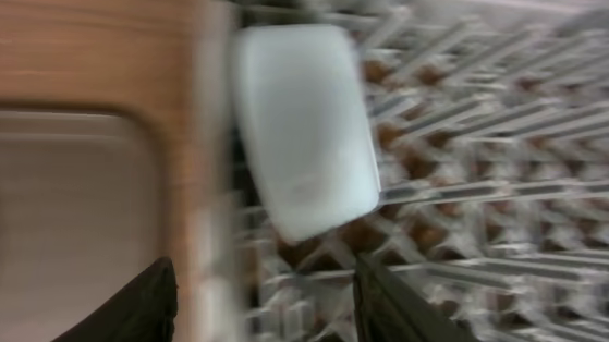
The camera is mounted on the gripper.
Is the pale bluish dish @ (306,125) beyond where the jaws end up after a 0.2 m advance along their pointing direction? No
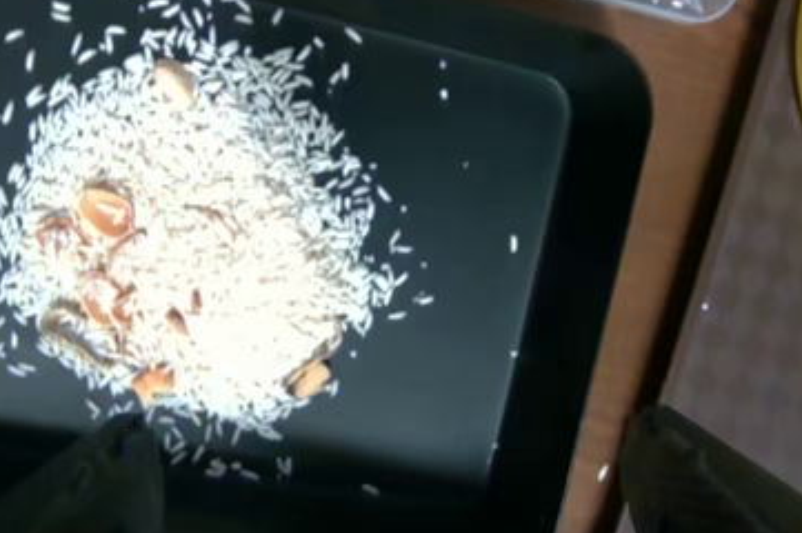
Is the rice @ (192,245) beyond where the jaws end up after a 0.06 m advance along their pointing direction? Yes
